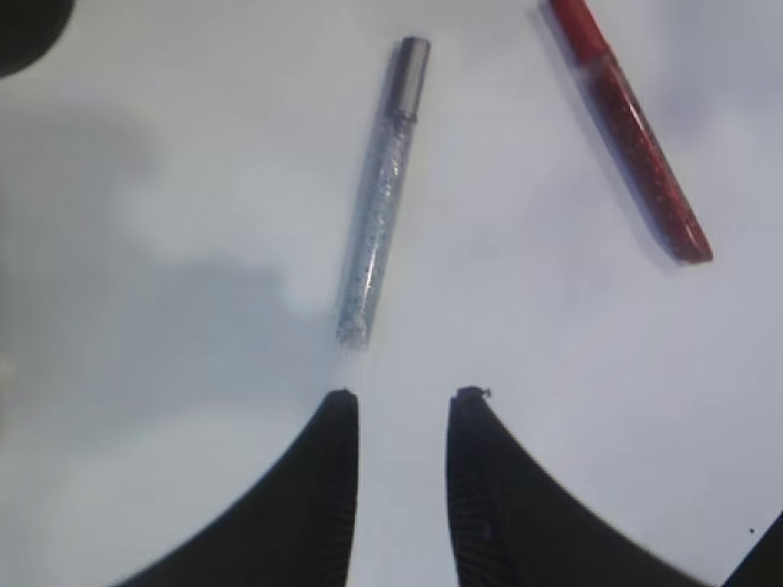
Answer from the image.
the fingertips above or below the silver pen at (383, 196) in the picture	below
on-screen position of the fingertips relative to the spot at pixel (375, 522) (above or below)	above
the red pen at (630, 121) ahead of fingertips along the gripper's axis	15.1 cm
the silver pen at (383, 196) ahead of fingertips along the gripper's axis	14.4 cm
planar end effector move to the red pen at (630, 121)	right: 9.4 cm, up: 4.2 cm
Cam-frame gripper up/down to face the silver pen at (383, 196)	up
